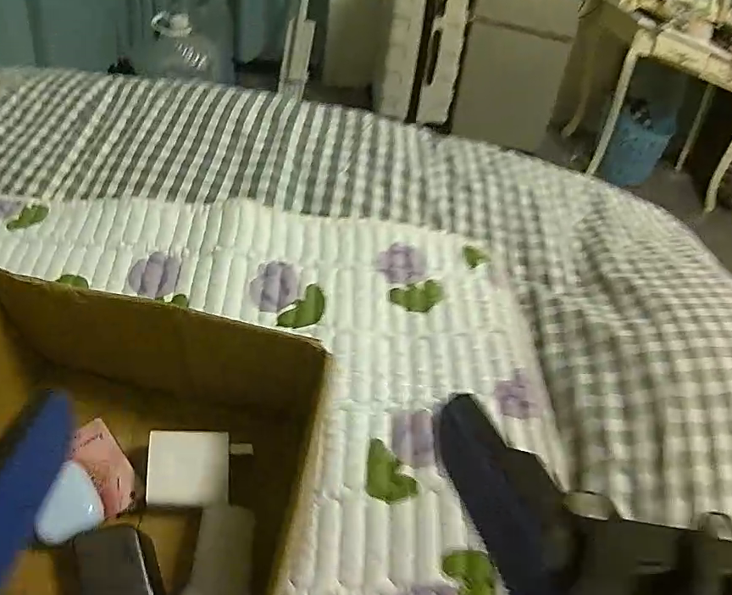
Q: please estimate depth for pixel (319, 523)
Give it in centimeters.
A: ~30.1 cm
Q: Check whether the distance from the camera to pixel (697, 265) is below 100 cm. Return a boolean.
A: True
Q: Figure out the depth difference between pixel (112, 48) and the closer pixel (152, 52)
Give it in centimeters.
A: ~37.4 cm
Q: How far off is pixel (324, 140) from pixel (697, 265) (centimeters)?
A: ~40.1 cm
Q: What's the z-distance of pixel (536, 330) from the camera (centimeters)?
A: ~39.2 cm
